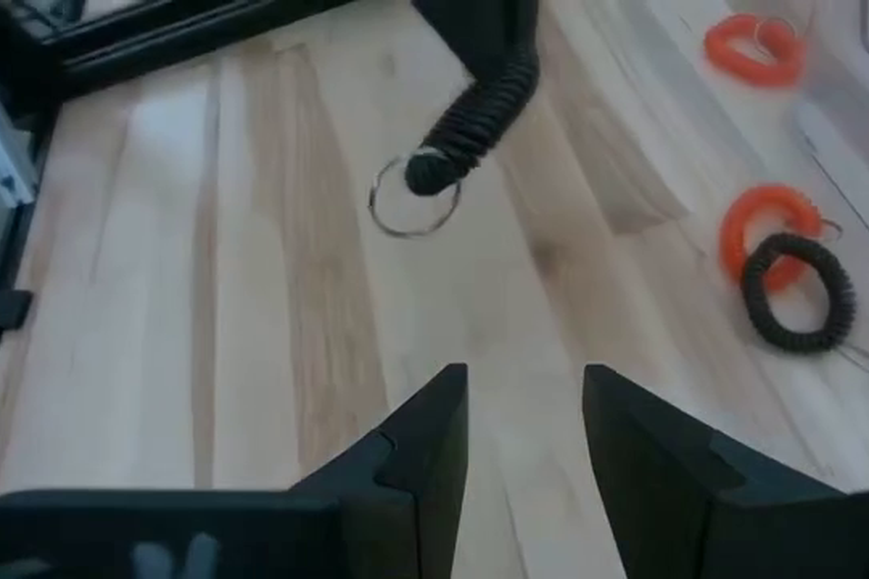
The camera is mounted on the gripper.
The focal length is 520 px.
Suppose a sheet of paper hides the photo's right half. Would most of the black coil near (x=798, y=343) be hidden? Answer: yes
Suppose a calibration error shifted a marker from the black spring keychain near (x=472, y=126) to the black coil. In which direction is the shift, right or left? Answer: right
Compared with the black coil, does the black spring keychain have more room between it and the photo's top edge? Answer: no
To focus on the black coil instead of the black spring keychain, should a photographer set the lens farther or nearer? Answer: farther
